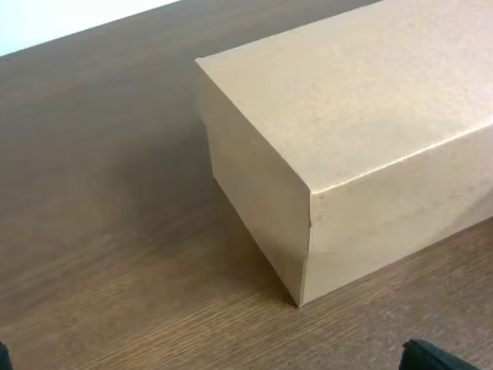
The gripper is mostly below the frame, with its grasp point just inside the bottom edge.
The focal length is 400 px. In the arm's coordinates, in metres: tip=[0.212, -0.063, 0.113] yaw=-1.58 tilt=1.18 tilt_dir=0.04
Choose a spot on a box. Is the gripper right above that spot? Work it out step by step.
Box: at (395, 116)
Spot straight below the gripper: below the image
Offset right in the image ≈ 0.085 m
Offset up in the image ≈ 0.123 m
Image right, in the arm's axes = (cos(yaw), sin(yaw)) = (cos(-1.58), sin(-1.58)) = (-0.009, -1.000)
Image up, in the arm's axes = (-sin(yaw), cos(yaw)) = (1.000, -0.009)
Move = offset right · image right + offset up · image up = 0.085 · (-0.009, -1.000) + 0.123 · (1.000, -0.009) = (0.122, -0.086) m
Target = tip + move = (0.212, -0.063) + (0.122, -0.086) = (0.334, -0.149) m
Length of the move = √(0.122² + (-0.086)²) = 0.149 m
Lined up (within 0.02 m)? 0.149 ≥ 0.02, so no
